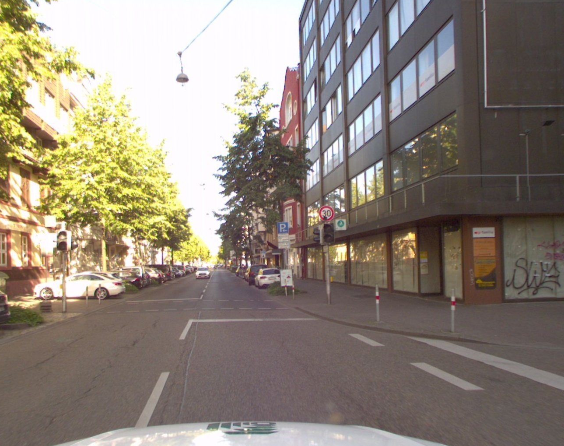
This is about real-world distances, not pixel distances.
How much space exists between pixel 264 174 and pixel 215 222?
21.7 metres

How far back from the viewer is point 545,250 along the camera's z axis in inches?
566

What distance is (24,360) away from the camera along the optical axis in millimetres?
6749

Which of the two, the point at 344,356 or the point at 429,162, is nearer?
the point at 344,356

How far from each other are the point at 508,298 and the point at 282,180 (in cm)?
1381

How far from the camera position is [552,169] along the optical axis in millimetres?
14439

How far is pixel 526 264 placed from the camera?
14253mm

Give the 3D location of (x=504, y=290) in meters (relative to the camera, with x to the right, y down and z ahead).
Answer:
(6.83, 2.13, 13.95)

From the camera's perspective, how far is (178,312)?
14264mm

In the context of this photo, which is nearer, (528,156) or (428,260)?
(528,156)

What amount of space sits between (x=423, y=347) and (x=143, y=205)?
74.4 feet

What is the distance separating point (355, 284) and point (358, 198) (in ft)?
16.8

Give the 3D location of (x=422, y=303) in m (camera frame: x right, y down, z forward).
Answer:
(4.81, 2.84, 15.35)

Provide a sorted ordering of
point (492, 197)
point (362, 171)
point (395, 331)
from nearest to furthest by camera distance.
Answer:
point (395, 331) → point (492, 197) → point (362, 171)

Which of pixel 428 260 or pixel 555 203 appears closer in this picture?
pixel 555 203

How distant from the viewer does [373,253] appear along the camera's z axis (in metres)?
22.1

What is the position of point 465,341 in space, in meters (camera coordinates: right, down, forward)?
(3.66, 2.41, 8.91)

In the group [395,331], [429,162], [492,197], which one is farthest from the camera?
[429,162]

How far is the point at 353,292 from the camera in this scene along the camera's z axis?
21657 millimetres

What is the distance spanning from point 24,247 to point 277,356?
970 inches

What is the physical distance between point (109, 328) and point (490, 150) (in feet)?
41.1

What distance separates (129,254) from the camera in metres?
55.0

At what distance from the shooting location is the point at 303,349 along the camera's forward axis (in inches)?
312
